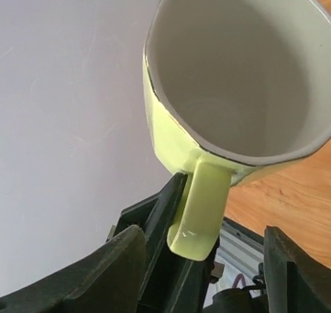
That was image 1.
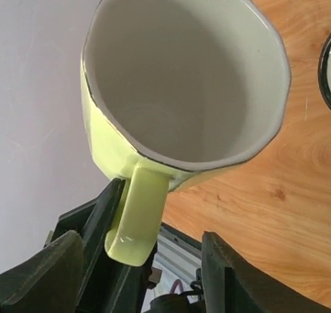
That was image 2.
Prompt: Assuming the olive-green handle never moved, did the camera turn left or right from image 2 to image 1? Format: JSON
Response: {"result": "left"}

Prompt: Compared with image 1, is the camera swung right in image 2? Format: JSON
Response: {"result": "yes"}

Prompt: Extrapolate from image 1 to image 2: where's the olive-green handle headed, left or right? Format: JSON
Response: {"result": "left"}

